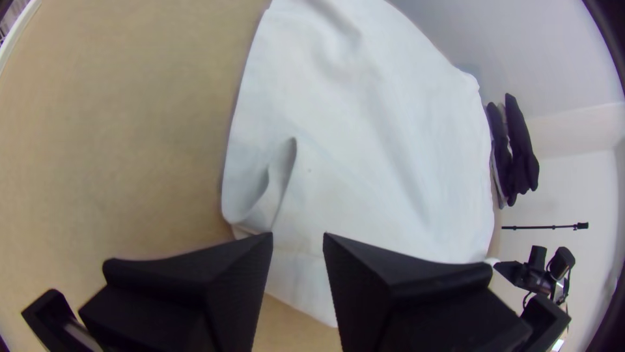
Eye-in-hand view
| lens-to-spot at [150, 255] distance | 11 cm |
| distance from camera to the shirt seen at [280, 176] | 15 cm |
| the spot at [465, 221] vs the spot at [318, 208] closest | the spot at [318, 208] |
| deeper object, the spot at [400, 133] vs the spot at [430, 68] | the spot at [430, 68] |
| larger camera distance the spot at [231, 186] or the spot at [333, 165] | the spot at [333, 165] |
